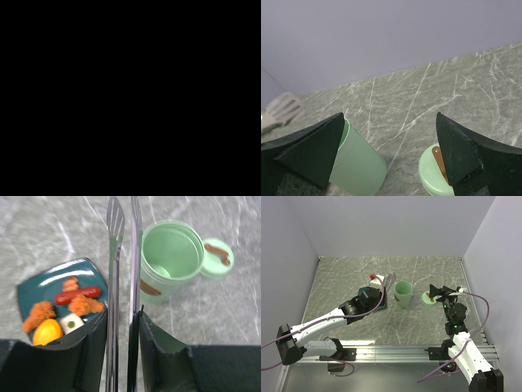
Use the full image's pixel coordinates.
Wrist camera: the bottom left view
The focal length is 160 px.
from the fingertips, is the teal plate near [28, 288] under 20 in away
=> yes
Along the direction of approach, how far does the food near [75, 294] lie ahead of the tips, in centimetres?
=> 12.8 cm
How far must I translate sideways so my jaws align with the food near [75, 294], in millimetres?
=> 107 mm to the left
